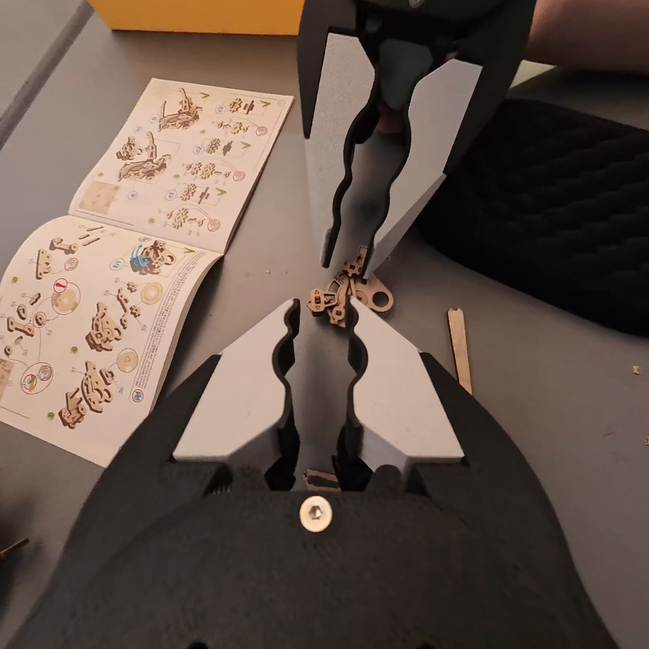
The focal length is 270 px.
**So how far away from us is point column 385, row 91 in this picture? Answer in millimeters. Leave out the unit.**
143

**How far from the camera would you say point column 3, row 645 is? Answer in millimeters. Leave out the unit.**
144

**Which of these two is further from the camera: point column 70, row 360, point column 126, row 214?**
point column 126, row 214

